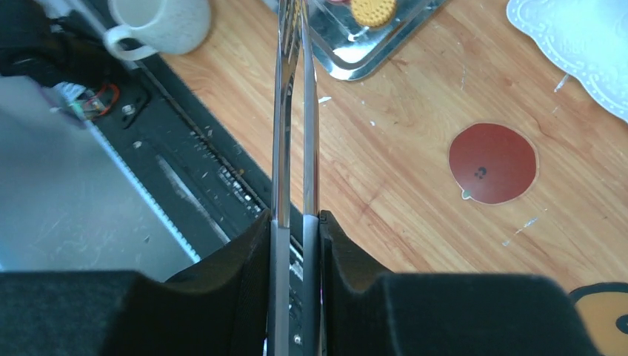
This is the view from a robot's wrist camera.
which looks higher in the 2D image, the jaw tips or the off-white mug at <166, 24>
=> The off-white mug at <166, 24>.
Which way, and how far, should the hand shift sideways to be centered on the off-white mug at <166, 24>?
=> Left 155 millimeters.
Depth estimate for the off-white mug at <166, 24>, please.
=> Around 351 millimeters.
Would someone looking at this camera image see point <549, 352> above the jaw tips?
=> No.
